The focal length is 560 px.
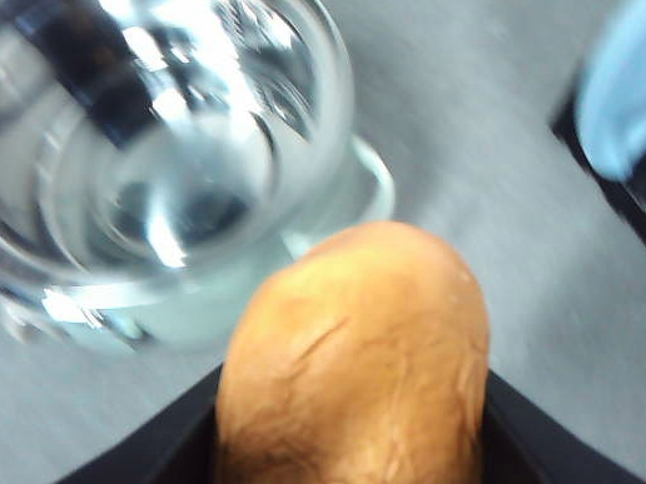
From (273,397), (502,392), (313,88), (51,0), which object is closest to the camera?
(273,397)

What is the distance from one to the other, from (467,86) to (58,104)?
0.308 m

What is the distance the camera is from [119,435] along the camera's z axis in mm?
384

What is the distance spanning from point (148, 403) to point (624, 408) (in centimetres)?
31.7

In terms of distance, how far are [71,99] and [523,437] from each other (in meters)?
0.404

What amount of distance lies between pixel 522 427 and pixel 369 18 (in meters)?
0.456

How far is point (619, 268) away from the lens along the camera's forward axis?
39.8cm

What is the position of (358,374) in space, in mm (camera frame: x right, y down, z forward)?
(5, 19, 81)

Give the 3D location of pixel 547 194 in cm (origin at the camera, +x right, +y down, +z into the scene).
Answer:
(16.9, -3.6, 42.1)

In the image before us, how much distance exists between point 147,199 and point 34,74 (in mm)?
105

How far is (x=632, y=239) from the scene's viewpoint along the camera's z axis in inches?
15.93

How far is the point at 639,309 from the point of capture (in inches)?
15.26

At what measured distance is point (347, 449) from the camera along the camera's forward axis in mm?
79

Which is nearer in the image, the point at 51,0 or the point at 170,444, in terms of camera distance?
the point at 170,444

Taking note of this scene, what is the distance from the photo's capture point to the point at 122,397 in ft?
1.288

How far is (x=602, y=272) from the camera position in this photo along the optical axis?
0.398m

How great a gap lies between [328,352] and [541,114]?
41.8 centimetres

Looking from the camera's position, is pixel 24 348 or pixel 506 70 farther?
pixel 506 70

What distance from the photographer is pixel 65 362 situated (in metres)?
0.404

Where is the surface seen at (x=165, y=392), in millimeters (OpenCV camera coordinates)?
(-107, 103, 392)

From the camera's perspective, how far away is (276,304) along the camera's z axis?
0.089m

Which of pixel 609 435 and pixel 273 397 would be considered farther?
pixel 609 435

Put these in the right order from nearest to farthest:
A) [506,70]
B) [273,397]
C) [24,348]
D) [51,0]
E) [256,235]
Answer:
[273,397] → [256,235] → [51,0] → [24,348] → [506,70]
